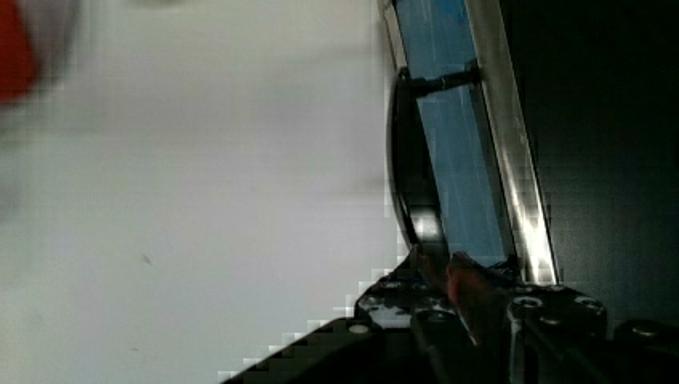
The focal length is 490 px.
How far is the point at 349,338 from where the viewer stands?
0.353 ft

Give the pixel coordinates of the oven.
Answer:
(471, 160)

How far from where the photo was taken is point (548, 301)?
0.129 meters

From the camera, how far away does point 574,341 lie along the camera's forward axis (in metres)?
0.106
